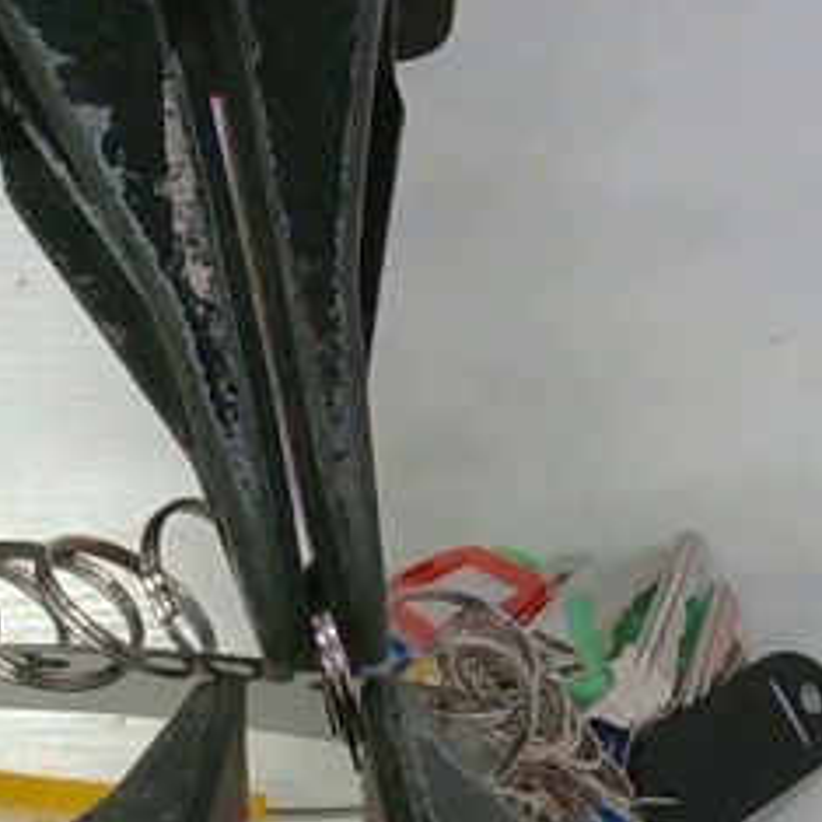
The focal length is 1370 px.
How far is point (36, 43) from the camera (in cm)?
11.3
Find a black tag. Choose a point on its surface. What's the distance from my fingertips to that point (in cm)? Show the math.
Where the fingertips would meet: at (304, 705), depth ≈ 14.9 cm
Black tag: at (729, 753), depth ≈ 24.1 cm
Forward = object depth - fingertip depth = 24.1 - 14.9 = 9.2 cm
Right of the fingertips ≈ 7.4 cm
Down from the fingertips ≈ 1.9 cm
Straight-line distance = √(forward² + right² + down²) = √(9.2² + 7.4² + 1.9²) = 12.0 cm
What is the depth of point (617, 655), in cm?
25.5
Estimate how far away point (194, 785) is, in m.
0.108
